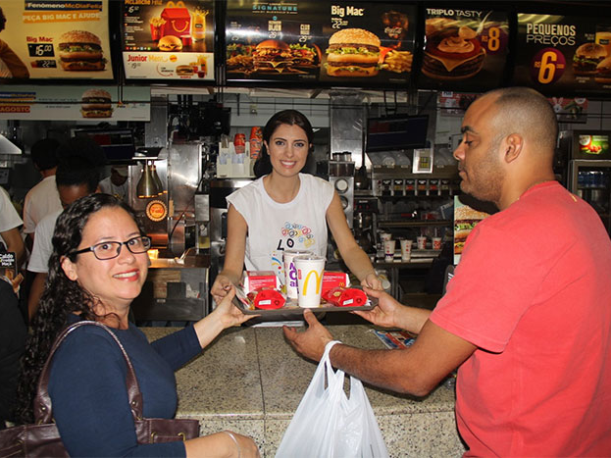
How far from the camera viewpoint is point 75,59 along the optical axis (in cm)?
469

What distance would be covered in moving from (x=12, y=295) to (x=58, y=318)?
49 cm

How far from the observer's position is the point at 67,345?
4.26 ft

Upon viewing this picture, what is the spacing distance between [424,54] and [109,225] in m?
4.12

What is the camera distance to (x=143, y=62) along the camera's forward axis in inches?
185

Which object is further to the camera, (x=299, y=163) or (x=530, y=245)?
(x=299, y=163)

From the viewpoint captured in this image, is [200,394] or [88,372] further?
[200,394]

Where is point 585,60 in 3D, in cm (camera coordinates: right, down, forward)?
(281, -169, 512)

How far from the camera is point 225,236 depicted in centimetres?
531

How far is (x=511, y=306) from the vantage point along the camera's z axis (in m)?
1.29

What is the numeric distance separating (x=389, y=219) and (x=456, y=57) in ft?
9.25

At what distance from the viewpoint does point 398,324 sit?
215 centimetres

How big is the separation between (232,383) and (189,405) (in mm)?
219

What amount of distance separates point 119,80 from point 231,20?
122 cm

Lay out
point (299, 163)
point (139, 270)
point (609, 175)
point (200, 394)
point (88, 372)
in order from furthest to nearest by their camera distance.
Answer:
point (609, 175)
point (299, 163)
point (200, 394)
point (139, 270)
point (88, 372)

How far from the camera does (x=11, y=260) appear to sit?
2651 mm

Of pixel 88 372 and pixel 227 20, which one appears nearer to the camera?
pixel 88 372

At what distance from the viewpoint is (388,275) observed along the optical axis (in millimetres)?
7083

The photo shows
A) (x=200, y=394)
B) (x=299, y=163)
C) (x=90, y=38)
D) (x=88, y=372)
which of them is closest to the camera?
(x=88, y=372)

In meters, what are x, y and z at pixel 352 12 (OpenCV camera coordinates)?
(0.43, -2.01, 4.72)

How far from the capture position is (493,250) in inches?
51.1

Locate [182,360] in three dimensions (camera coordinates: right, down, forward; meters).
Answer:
(-0.45, 0.48, 1.86)

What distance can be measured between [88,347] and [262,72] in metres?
3.90
